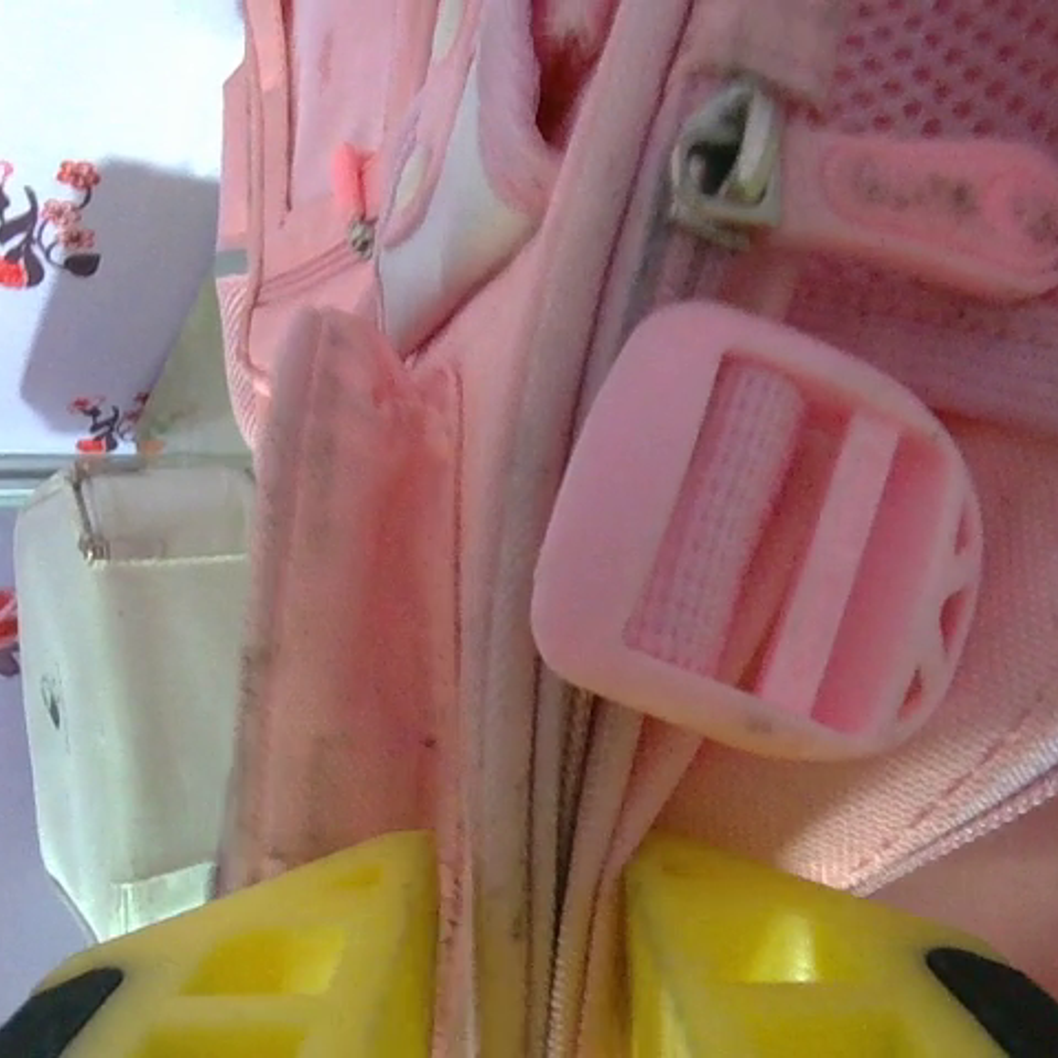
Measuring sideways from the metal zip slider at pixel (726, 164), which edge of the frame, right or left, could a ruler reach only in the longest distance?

Left

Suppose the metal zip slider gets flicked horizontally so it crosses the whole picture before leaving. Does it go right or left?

Left

